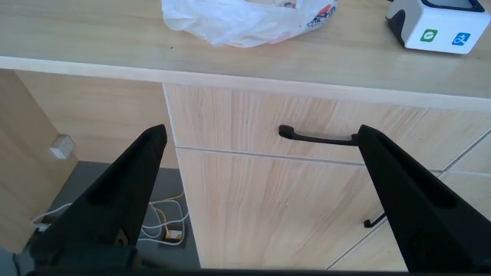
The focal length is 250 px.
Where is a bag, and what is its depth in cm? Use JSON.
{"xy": [244, 24], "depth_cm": 28.8}
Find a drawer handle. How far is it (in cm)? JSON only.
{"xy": [287, 133], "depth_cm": 35.0}
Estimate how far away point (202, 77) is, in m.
0.29
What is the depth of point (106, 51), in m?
0.30
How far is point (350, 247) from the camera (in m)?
0.65
